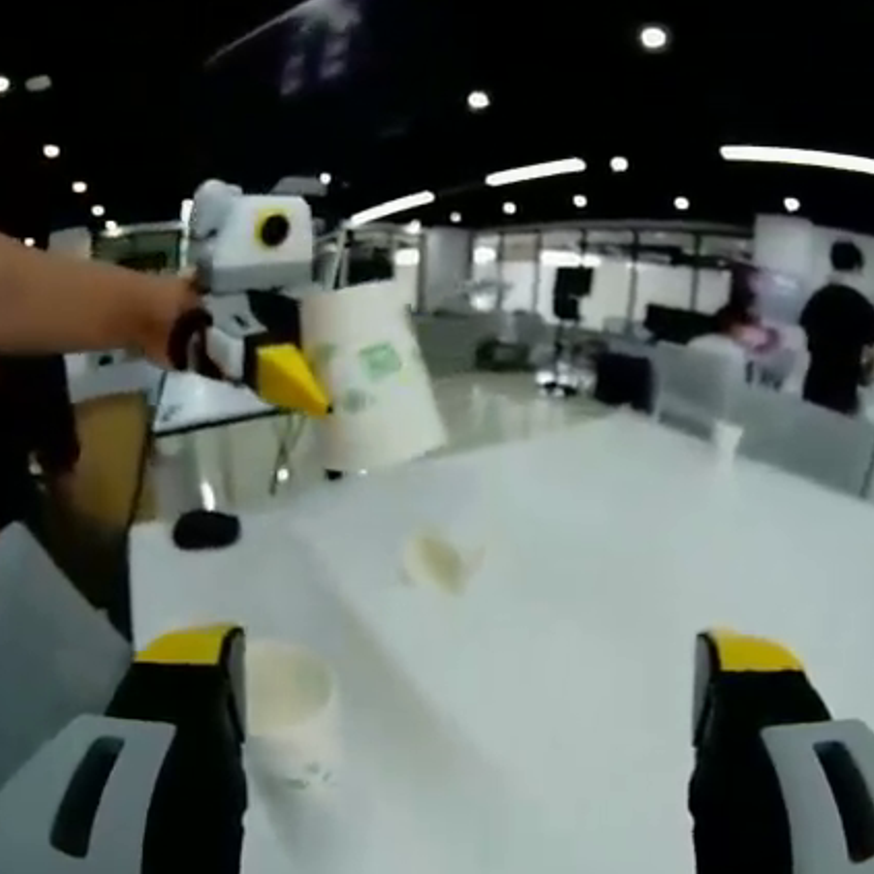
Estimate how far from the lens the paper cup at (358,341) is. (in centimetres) 18.9
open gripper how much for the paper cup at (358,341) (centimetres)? 4.9
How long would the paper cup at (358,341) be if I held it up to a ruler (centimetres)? 8.3
